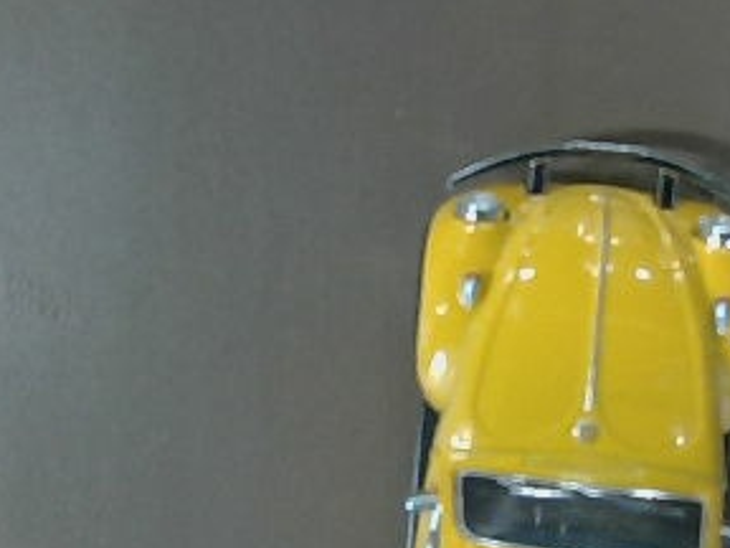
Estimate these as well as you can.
**Question:** How far away does the spot at column 110, row 143 sit from the point where this was shot?
**Answer:** About 18.5cm.

**Question:** Compared with the spot at column 155, row 495, is the spot at column 551, row 544 closer to the camera?
**Answer:** Yes.

**Question:** Answer this for the image: the spot at column 650, row 295 closer to the camera than the spot at column 267, row 249?
**Answer:** Yes.

